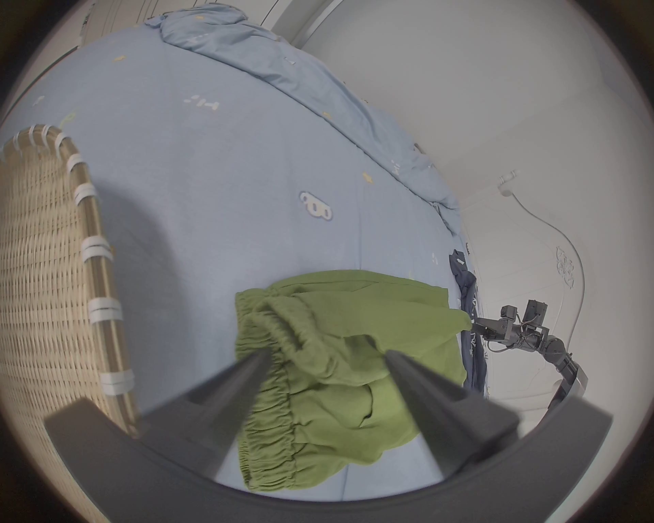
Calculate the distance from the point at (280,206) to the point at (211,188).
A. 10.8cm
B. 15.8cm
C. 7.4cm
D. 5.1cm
C

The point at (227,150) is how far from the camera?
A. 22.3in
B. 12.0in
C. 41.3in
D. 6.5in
D

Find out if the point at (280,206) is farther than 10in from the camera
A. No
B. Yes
A

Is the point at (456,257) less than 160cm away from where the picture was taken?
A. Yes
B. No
A

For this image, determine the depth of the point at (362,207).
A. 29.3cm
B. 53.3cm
A

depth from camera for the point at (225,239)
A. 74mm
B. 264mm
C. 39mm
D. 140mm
D

